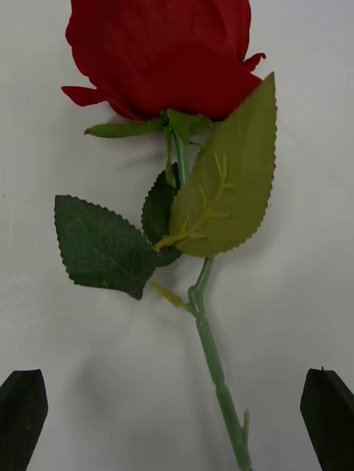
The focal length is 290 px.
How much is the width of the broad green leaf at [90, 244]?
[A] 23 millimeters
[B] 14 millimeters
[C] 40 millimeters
[C] 40 millimeters
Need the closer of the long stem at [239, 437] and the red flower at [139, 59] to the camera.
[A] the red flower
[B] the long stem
[A] the red flower
